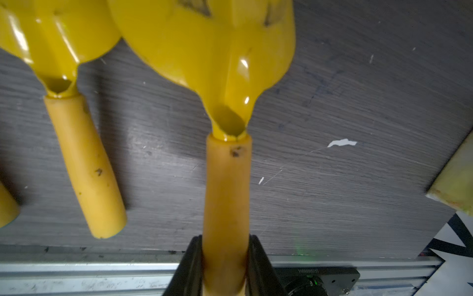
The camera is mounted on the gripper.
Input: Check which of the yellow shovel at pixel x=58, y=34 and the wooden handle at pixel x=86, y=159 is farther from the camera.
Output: the wooden handle
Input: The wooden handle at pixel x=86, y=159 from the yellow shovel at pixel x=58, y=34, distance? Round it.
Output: 6 centimeters
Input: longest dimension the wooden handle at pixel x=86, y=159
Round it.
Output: 9 centimeters
